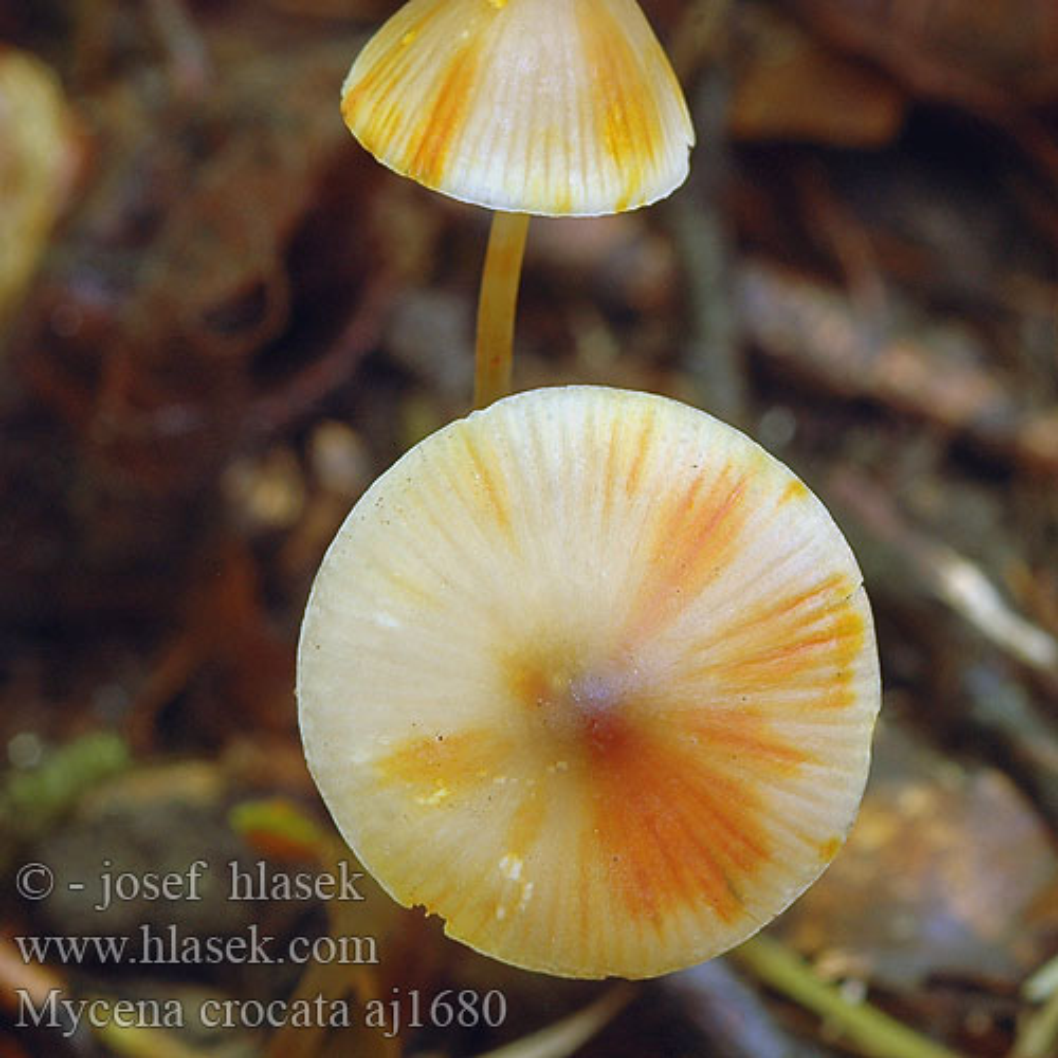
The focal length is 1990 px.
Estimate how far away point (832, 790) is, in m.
0.072
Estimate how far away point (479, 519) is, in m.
0.071
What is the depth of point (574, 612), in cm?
7.1
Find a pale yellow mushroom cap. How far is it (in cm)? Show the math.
Location: (591, 684)
Opposite edges: (447, 430), (735, 942)
Size in the image = √((735 - 447)² + (942 - 430)²) = 587 px
Physical size ≈ 2.1 cm
Depth = focal length × physical size / size in the image = 1990 × 2.1 / 587 = 7.1 cm
